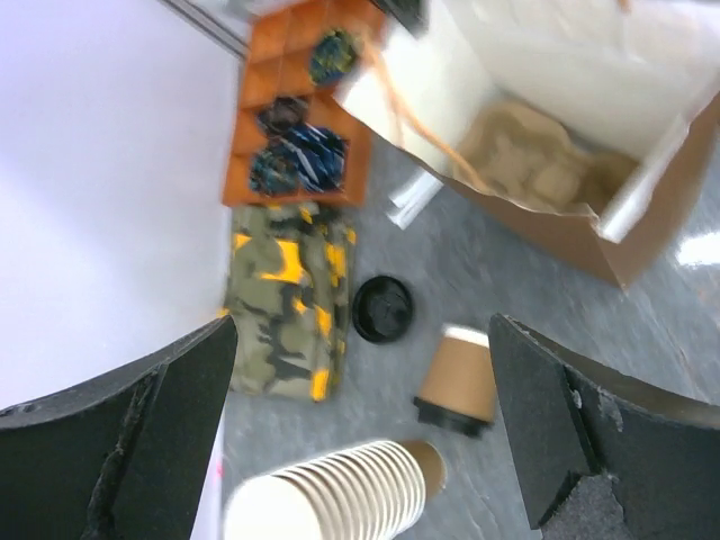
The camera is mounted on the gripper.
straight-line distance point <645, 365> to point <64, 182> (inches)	28.6
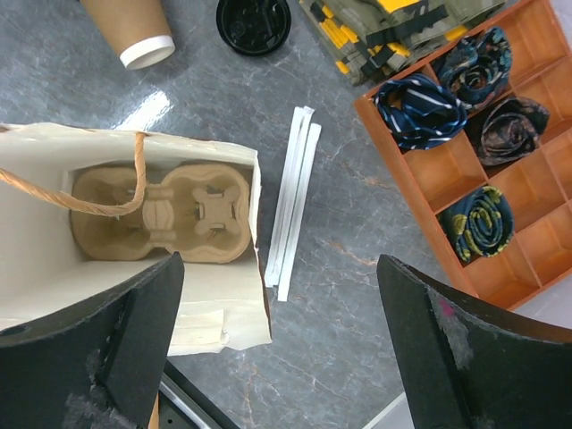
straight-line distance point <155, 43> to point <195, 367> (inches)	16.1
